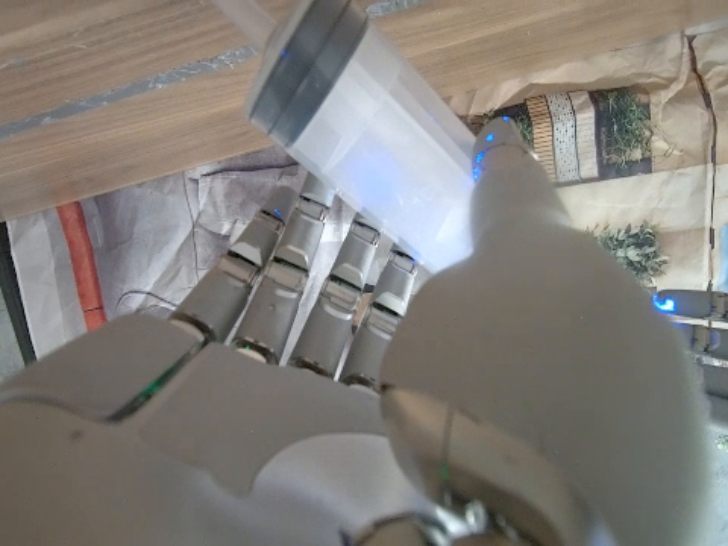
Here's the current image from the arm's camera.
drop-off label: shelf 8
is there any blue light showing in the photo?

yes, there is

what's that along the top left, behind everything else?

a brown wood-grain surface

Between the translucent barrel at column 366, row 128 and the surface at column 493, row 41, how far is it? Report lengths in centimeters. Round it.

35 cm

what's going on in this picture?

a grey and white robot hand is holding a translucent cylinder with a grey band near one end, with a wood-grain surface and wrinkled printed sheets behind it.

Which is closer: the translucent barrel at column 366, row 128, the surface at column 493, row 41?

the translucent barrel at column 366, row 128

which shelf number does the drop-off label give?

the label says shelf 8.

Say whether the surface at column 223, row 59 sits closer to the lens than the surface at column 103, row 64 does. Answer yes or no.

no

